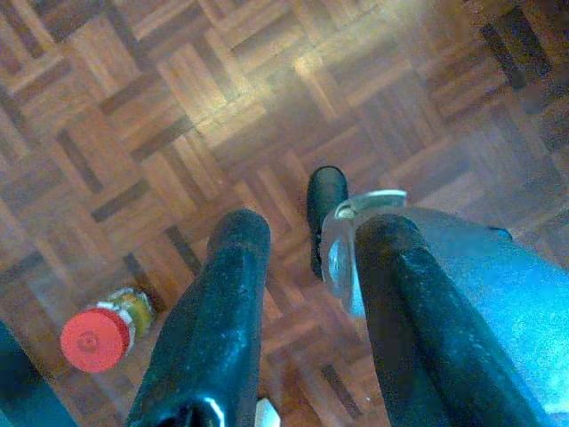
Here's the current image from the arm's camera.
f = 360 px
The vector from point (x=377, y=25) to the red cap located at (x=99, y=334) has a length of 0.68 meters.
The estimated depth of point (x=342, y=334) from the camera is 0.67 meters.
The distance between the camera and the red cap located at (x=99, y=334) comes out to 0.56 meters.
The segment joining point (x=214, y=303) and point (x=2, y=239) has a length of 0.80 meters.
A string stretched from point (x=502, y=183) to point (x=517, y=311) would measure 0.62 meters.
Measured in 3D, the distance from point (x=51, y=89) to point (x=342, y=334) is 0.69 meters.
